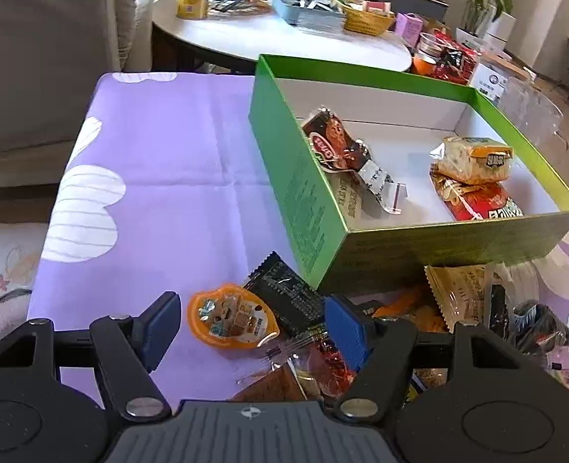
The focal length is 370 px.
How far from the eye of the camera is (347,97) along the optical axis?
13.88 inches

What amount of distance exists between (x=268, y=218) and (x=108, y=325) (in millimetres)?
184

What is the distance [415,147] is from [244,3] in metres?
0.79

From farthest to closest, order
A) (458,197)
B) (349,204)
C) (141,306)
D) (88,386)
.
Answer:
(458,197) > (349,204) > (141,306) > (88,386)

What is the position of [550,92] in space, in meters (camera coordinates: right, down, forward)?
(3.031, -1.483, 3.075)

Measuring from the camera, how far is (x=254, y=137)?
32.5cm

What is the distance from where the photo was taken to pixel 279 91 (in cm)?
25.6

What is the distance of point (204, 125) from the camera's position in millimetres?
321

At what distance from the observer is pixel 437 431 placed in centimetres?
5.3

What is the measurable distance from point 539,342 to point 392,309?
103 mm

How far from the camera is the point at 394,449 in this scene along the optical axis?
0.05 metres

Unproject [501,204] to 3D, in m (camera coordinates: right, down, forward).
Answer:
(0.200, -0.022, 0.294)

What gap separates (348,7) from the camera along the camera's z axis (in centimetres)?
91.8

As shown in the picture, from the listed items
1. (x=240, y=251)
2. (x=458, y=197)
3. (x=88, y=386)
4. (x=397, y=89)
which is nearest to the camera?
(x=88, y=386)

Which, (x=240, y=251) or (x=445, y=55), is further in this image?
(x=445, y=55)

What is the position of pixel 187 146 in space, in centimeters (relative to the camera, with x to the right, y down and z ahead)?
(-8.2, -7.2, 29.7)

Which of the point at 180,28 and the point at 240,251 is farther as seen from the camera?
the point at 180,28

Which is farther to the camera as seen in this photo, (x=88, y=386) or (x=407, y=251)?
(x=407, y=251)

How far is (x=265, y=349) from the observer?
0.19 m

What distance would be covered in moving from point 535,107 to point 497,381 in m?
0.40

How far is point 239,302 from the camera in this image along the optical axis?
0.20 m

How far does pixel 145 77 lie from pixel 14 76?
0.991ft

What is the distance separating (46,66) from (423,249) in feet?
1.90
